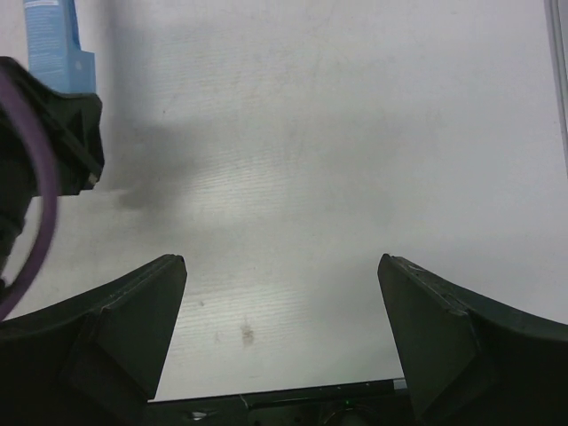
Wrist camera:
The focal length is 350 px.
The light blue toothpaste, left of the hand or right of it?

left

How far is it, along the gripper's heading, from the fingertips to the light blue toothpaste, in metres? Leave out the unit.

0.180

